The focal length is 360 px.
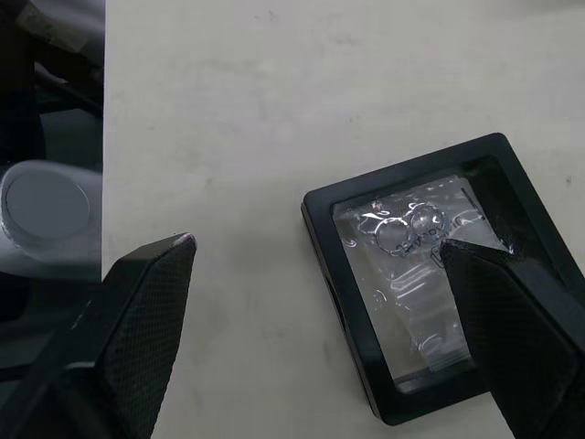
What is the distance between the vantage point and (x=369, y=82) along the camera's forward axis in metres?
0.14

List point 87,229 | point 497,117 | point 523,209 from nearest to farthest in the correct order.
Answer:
1. point 523,209
2. point 497,117
3. point 87,229

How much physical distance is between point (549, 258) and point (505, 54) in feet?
0.28

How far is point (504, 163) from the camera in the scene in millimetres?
114

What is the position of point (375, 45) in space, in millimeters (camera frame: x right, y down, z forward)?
(34, -71, 144)

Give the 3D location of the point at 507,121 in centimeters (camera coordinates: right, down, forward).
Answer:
(8.2, -3.7, 13.3)

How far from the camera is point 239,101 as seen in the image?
5.48 inches

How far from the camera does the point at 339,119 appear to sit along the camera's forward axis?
13.6cm

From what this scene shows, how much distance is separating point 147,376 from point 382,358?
0.206 feet

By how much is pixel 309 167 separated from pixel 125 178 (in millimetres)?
68

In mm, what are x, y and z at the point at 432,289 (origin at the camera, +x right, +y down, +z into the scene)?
(46, 23, 115)

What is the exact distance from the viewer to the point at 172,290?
0.08 meters

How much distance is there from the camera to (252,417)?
10.7 centimetres

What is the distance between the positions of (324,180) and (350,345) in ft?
0.18

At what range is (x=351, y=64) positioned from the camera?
142 mm

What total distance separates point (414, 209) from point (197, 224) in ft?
0.25

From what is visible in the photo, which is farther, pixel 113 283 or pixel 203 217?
pixel 203 217

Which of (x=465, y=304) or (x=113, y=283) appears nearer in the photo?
(x=113, y=283)

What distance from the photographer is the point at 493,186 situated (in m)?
0.12

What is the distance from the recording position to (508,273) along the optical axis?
0.230 feet

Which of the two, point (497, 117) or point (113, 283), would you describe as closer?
point (113, 283)

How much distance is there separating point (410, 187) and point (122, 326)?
0.09 metres

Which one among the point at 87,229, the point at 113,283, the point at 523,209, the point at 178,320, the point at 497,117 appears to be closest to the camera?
the point at 113,283
